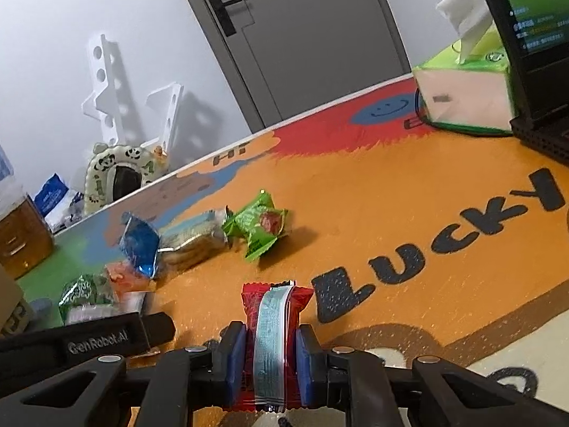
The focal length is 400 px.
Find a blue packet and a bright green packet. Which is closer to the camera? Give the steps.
Blue packet: at (141, 242), depth ≈ 30.9 cm
Bright green packet: at (259, 223), depth ≈ 27.0 cm
Comparison: 27.0 < 30.9
Closer to the camera: bright green packet
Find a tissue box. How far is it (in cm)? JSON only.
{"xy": [469, 95], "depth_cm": 27.6}
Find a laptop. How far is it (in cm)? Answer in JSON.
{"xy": [564, 1], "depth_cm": 19.2}
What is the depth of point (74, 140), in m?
1.876
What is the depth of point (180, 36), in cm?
167.8
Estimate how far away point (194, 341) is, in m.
0.229
